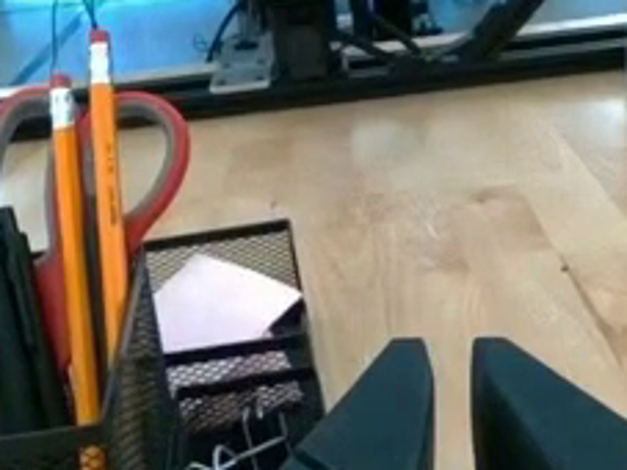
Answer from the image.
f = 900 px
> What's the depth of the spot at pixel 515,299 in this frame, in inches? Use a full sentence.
The spot at pixel 515,299 sits 16.8 inches from the camera.
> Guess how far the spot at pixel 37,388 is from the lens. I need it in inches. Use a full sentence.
Seen from the camera, the spot at pixel 37,388 lies at a depth of 10.5 inches.
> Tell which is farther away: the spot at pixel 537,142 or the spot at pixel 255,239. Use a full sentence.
Looking at the spot at pixel 537,142 and the spot at pixel 255,239, the one further back is the spot at pixel 537,142.
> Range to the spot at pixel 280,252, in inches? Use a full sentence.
The depth of the spot at pixel 280,252 is 16.1 inches.
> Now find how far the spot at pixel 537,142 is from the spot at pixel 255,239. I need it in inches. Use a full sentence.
Going straight from the spot at pixel 255,239 to the spot at pixel 537,142 covers 10.5 inches.
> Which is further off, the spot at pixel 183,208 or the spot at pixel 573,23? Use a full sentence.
Of the spot at pixel 183,208 and the spot at pixel 573,23, the one with the larger depth is the spot at pixel 573,23.
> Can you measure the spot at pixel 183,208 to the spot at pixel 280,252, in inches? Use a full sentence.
The real-world distance between the spot at pixel 183,208 and the spot at pixel 280,252 is approximately 7.1 inches.
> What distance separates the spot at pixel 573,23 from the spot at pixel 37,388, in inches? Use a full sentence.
The distance from the spot at pixel 573,23 to the spot at pixel 37,388 is 24.9 inches.
